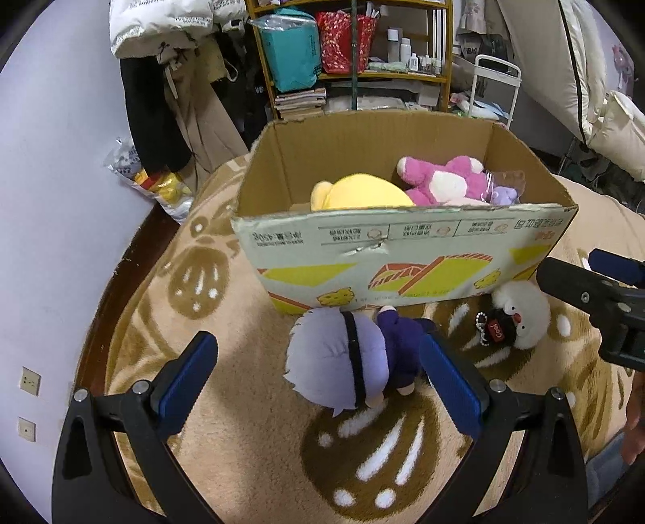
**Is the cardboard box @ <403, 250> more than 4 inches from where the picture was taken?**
yep

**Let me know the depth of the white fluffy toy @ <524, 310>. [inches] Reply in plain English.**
From the lens, the white fluffy toy @ <524, 310> is about 5.9 inches away.

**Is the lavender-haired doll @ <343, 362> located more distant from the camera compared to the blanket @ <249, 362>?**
nope

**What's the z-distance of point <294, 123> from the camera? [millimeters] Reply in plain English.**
Point <294, 123> is at a depth of 207 millimeters.

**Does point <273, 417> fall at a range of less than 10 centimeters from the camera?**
nope

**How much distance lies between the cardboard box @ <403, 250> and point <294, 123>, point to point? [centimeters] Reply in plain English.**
In the real scene, the cardboard box @ <403, 250> and point <294, 123> are separated by 15.9 centimeters, point to point.

